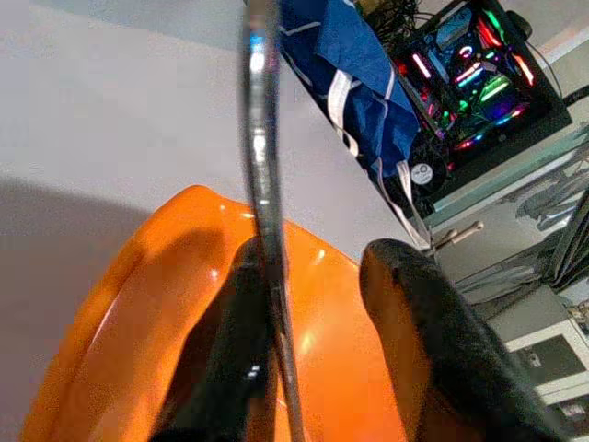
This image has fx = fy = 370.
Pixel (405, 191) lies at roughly 28.9 in from the camera.
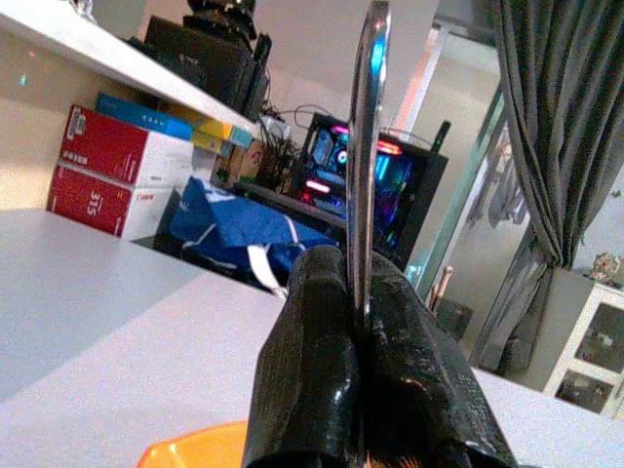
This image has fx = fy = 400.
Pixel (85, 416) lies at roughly 12.1 in from the camera.
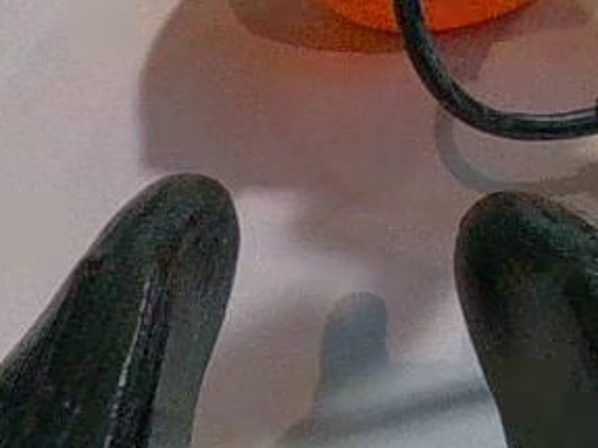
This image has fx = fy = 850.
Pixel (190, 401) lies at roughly 3.4 in from the camera.
